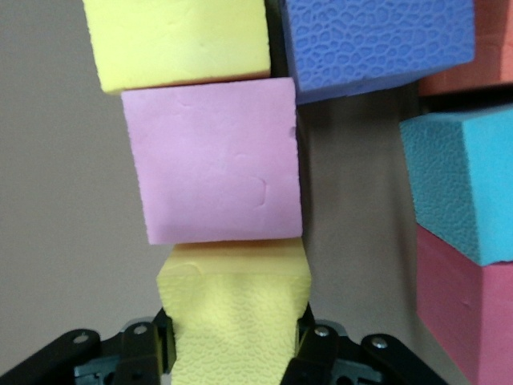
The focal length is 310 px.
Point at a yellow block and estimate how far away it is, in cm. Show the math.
Pixel: (237, 320)
Endpoints: (171, 317), (305, 310)
Span in the image = √((305 − 171)² + (317 − 310)²) = 134 px
Actual span ≈ 5.3 cm
Distance from the camera = focal length × actual span ÷ span in the image = 310 × 5.3 ÷ 134 = 12.3 cm
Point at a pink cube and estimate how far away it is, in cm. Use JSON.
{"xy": [216, 160], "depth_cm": 11.6}
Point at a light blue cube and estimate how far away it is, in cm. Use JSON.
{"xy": [466, 184], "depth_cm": 12.0}
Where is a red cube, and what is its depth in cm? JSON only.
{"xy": [472, 314], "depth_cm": 13.3}
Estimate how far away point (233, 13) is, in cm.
10.5
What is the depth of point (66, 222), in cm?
18.7
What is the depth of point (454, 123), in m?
0.12
